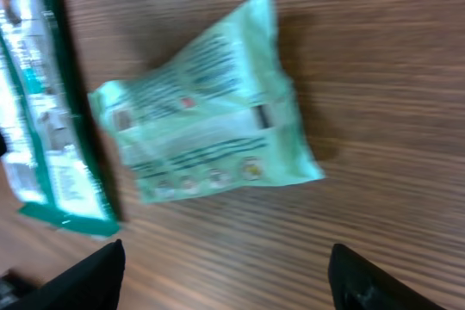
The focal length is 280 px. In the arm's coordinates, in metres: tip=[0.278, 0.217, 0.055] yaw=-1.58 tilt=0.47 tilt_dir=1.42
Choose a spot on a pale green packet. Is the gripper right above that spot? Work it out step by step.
Pale green packet: at (201, 120)
Where the gripper would land: (282, 179)
Offset right in the picture: about -0.036 m
Offset up in the picture: about 0.034 m
Picture right, in the arm's axes = (cos(yaw), sin(yaw)) = (cos(-1.58), sin(-1.58)) = (-0.009, -1.000)
Picture up, in the arm's axes = (-sin(yaw), cos(yaw)) = (1.000, -0.009)
Move = offset right * picture right + offset up * picture up = -0.036 * (-0.009, -1.000) + 0.034 * (1.000, -0.009) = (0.034, 0.036) m
New position = tip + move = (0.278, 0.217) + (0.034, 0.036) = (0.312, 0.253) m
Distance to move = sqrt(0.034^2 + 0.036^2) = 0.050 m
Lined up (within 0.02 m)? 0.050 >= 0.02, so no
